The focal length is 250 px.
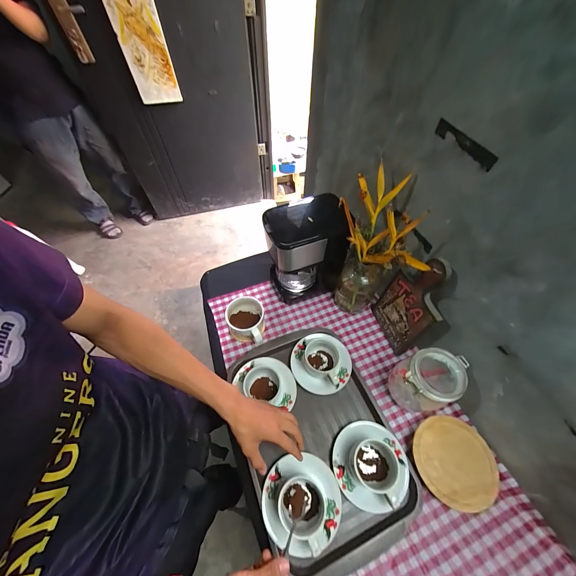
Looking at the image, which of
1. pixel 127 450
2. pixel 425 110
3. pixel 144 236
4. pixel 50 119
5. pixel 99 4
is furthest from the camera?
pixel 144 236

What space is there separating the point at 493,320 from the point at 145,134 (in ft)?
4.946

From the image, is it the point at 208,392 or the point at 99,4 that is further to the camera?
the point at 99,4

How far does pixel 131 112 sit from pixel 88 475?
137.4 centimetres

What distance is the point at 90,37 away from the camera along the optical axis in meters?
0.891

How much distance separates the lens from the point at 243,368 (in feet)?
1.949

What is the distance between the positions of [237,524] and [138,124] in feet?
5.764

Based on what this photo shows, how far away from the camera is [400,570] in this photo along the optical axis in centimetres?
41.8

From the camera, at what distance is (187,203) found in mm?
1637

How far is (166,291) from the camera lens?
1.490 metres

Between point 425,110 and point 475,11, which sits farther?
point 425,110

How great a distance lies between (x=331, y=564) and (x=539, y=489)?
1.248ft

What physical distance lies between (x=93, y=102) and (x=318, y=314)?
1330 mm

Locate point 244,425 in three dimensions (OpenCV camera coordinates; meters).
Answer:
(-0.068, 0.216, 0.386)

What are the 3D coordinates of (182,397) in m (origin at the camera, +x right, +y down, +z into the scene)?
(-0.190, 0.198, 0.445)

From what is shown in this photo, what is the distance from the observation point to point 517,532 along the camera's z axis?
0.434m

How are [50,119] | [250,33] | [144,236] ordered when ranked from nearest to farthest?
[250,33] → [50,119] → [144,236]

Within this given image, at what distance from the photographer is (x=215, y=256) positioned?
5.203ft

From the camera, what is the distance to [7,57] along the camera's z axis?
906mm

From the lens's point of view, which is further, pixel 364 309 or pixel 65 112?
pixel 65 112

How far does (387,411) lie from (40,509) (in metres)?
0.573

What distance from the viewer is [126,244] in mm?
1591

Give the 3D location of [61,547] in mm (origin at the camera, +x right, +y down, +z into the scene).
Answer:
(-225, 257, 244)
